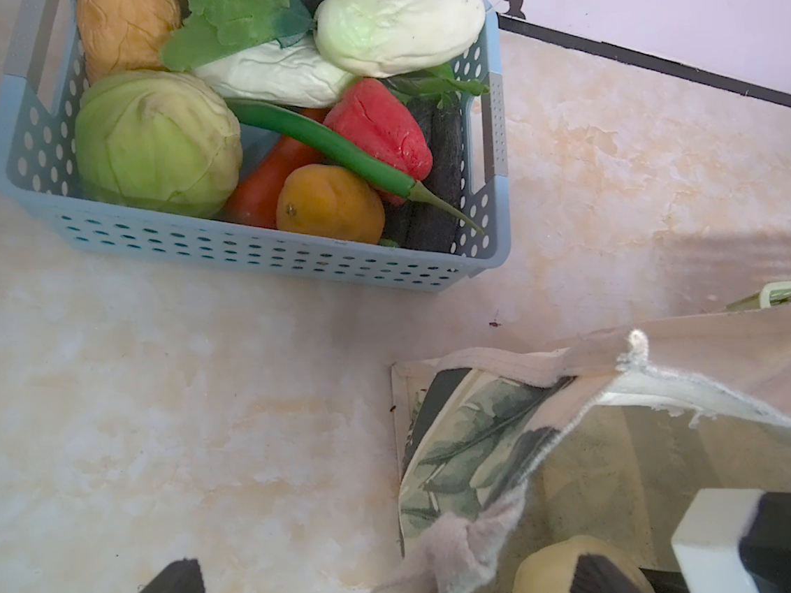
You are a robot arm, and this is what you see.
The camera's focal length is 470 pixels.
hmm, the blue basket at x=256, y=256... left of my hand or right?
left
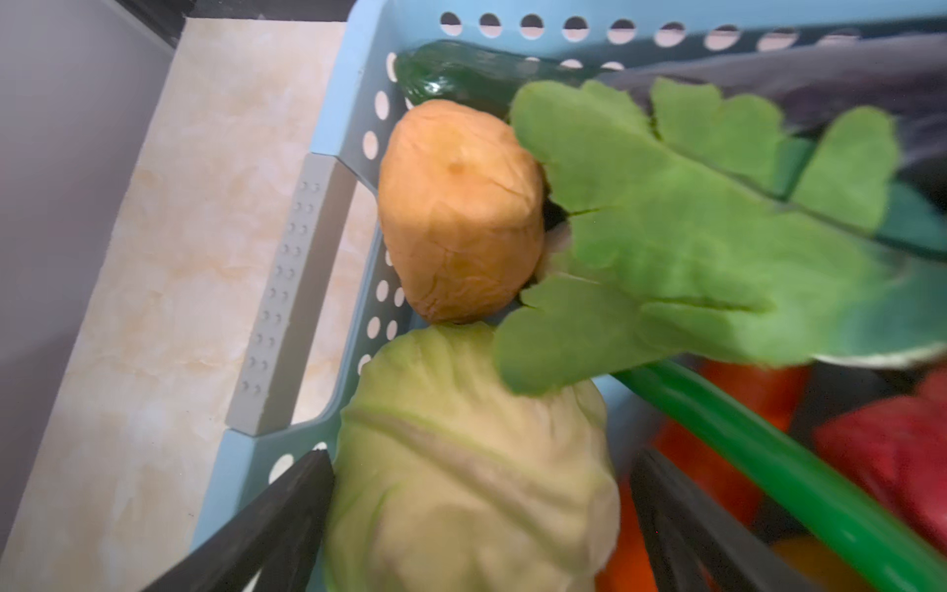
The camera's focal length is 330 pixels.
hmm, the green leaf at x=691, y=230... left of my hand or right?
right
